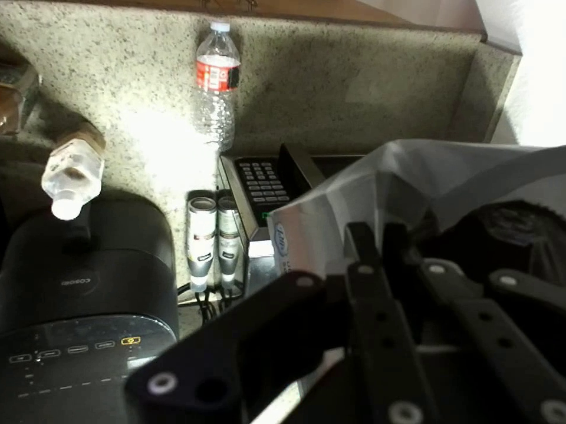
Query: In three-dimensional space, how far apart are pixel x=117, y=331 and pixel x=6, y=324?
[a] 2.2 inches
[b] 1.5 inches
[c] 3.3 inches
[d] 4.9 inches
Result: [d]
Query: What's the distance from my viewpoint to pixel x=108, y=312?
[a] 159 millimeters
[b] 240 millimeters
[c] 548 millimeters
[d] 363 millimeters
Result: [c]
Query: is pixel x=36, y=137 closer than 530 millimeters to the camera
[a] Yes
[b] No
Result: [b]
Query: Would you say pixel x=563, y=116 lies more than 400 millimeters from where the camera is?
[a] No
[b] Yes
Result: [b]
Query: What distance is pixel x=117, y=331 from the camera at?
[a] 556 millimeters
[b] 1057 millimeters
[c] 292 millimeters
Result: [a]
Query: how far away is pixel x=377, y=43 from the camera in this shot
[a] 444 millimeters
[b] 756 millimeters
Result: [b]
